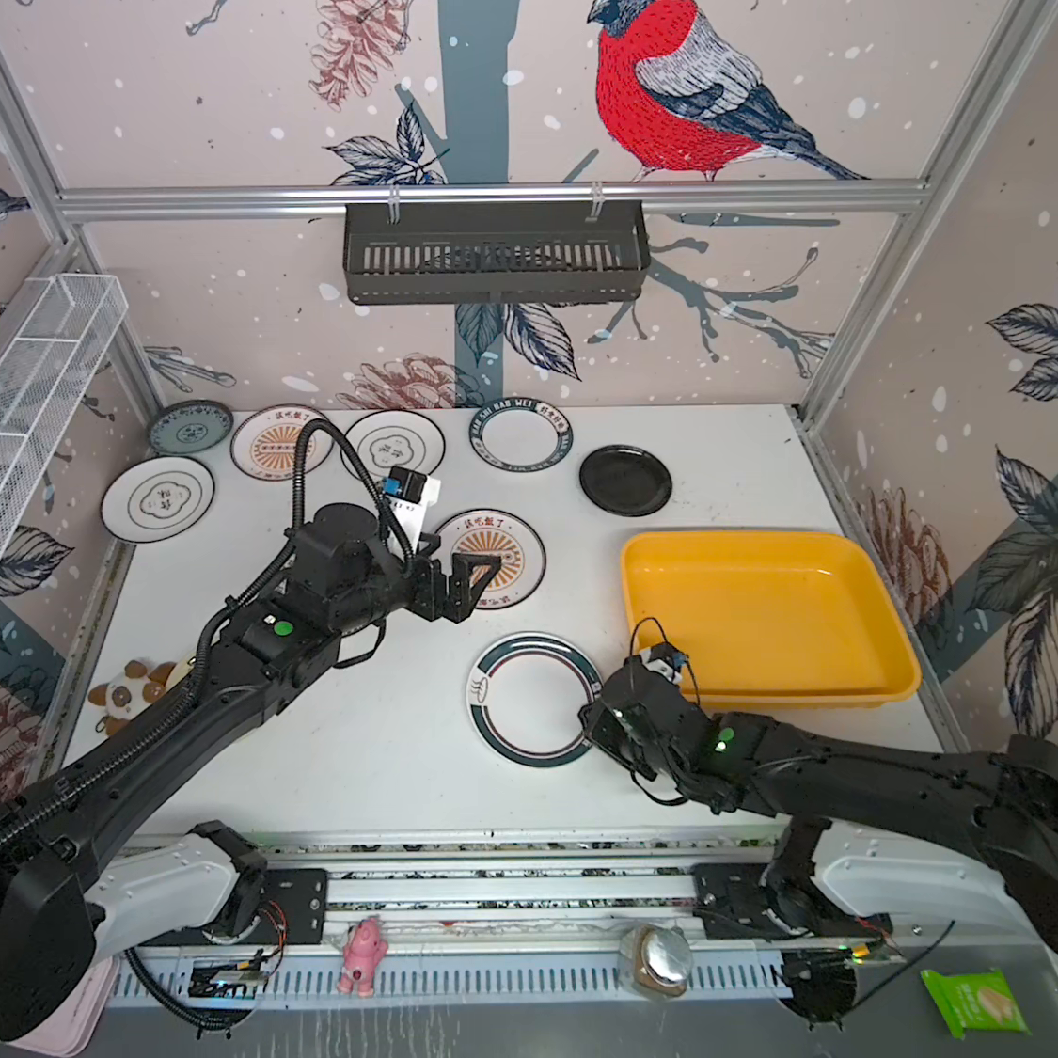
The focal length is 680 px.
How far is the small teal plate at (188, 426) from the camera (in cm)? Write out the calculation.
Real size ≈ 14.6 cm
Edge pixels: (148, 441), (228, 410)
Apparent size = √((228 - 148)² + (441 - 410)²) = 86 px
Depth = focal length × real size / apparent size = 680 × 14.6 / 86 = 115.4 cm
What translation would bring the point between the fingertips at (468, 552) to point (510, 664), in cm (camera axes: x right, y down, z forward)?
6.0, 16.9, 15.8
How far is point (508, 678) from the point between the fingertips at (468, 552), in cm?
24.0
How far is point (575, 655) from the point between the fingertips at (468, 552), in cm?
25.9
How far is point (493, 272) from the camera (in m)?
1.062
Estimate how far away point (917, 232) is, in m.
0.967
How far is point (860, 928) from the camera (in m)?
0.725
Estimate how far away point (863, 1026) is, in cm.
68.3
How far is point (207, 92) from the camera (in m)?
0.865
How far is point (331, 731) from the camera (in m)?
0.881
